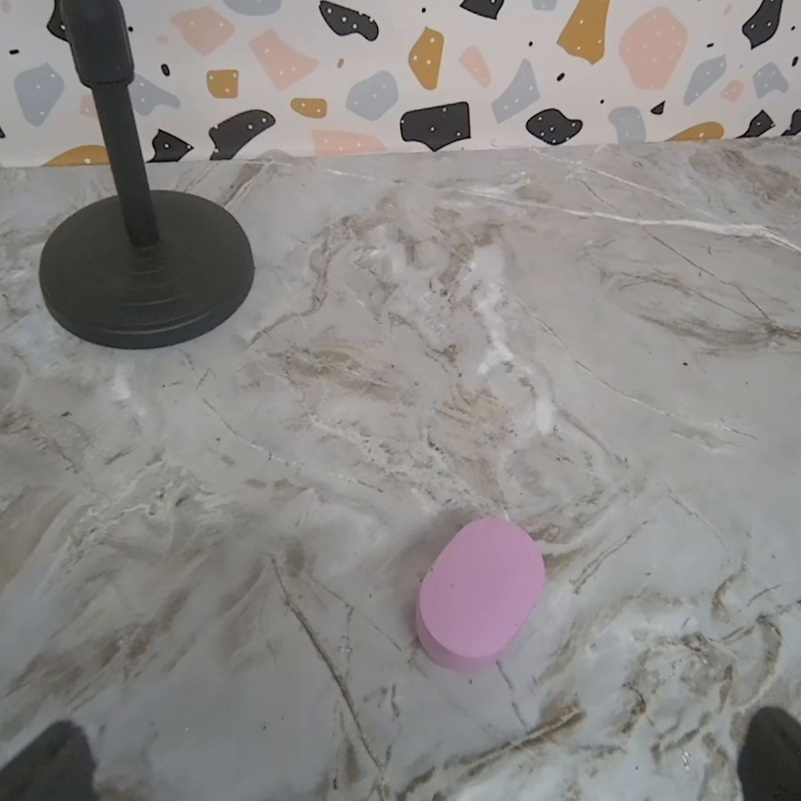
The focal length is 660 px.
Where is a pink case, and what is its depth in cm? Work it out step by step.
Position in the image: (480, 590)
Edges: (433, 659), (521, 530)
Size in the image = √((521 − 433)² + (659 − 530)²) = 156 px
True size ≈ 6.0 cm
Distance from the camera = focal length × true size ÷ size in the image = 660 × 6.0 ÷ 156 = 25.4 cm
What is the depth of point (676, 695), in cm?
26.5
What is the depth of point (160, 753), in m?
0.23
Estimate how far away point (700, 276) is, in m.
0.43
